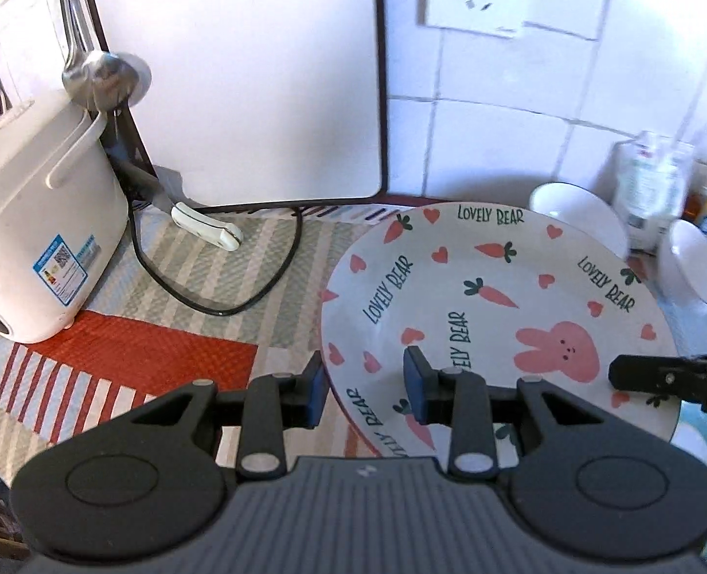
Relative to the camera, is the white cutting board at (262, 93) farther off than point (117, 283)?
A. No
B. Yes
A

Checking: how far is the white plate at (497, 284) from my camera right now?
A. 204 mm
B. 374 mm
A

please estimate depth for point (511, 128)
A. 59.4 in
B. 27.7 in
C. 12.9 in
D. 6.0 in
C

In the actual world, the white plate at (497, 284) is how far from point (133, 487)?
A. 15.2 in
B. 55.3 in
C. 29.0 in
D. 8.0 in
D

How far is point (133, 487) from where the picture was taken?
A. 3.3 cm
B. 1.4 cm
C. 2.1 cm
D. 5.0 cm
D

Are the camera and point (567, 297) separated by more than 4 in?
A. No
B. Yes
B

